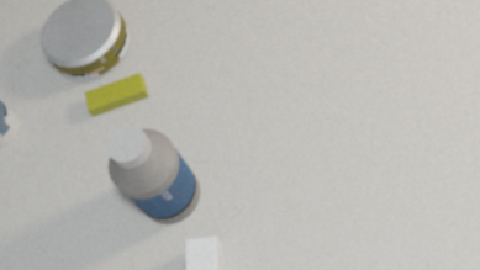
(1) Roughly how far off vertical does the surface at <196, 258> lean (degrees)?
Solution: 90 deg.
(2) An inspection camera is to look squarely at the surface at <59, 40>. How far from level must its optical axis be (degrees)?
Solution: 90 deg.
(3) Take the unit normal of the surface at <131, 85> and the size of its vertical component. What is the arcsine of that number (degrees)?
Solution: 90 deg.
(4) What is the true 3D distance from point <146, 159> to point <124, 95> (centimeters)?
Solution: 14.8 cm.
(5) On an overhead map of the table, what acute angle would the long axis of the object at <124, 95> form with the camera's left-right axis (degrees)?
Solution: 16 deg.
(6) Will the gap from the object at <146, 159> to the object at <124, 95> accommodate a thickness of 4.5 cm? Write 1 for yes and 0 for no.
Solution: 1
